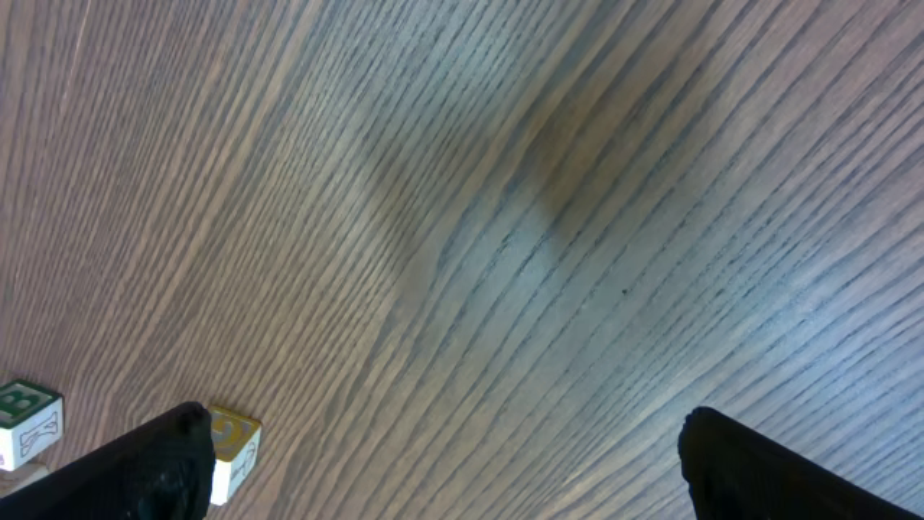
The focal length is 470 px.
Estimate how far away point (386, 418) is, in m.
0.23
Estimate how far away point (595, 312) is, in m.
0.20
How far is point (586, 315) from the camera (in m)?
0.20
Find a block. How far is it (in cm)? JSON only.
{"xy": [31, 403], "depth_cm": 25.8}
